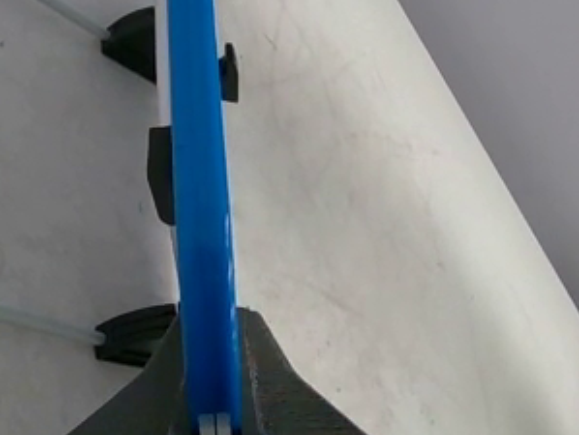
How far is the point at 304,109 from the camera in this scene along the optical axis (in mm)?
493

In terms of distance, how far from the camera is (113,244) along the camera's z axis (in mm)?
305

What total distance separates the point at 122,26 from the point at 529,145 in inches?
21.09

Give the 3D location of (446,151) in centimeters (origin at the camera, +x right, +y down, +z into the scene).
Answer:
(13.5, -5.7, 67.6)

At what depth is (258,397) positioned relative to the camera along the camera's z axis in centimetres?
9.8

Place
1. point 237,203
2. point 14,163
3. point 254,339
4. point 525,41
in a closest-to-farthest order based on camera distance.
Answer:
point 254,339
point 14,163
point 237,203
point 525,41

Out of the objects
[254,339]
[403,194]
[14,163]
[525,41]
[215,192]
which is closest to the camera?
[215,192]

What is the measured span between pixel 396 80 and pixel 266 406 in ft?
1.895

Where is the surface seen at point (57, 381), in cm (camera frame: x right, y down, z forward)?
(-8.0, 5.7, 25.5)

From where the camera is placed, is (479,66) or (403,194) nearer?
(403,194)

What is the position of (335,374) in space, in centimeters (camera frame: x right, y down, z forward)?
(2.3, 8.1, 39.3)

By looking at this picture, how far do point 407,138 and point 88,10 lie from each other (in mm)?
321

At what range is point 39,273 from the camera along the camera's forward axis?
0.268 m

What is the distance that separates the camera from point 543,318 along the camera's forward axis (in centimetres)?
69.8

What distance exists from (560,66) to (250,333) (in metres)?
0.693

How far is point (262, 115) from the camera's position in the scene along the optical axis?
0.445 metres

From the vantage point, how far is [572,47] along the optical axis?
739 millimetres

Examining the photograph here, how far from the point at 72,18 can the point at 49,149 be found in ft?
0.251

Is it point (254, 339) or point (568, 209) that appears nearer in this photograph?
point (254, 339)

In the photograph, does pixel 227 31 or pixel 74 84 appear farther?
pixel 227 31

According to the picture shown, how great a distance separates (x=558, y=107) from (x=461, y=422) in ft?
1.297

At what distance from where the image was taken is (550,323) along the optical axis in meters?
0.710

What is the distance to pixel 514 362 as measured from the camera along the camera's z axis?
0.596 metres
